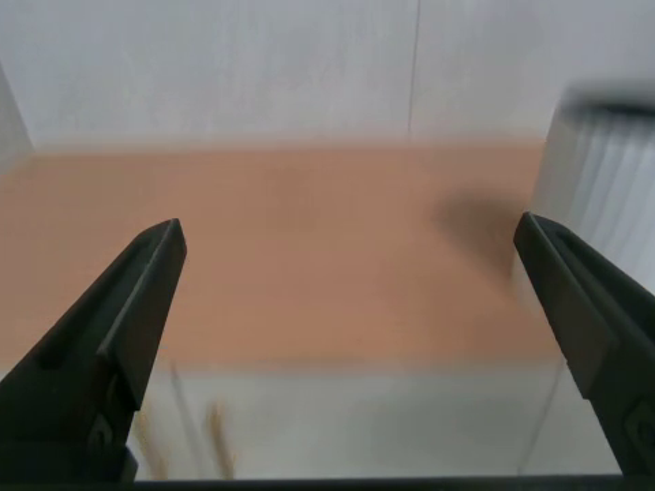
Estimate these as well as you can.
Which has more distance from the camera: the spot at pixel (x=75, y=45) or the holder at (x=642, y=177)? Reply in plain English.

The more distant is the spot at pixel (x=75, y=45).

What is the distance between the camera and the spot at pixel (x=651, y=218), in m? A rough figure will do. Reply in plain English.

Somewhere near 0.38 meters.

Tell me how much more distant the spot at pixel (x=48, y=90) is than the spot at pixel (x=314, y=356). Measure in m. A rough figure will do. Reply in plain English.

0.42 meters farther.

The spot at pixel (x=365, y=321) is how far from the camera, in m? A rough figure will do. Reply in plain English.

About 0.47 meters from the camera.

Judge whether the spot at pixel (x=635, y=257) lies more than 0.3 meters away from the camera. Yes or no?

yes

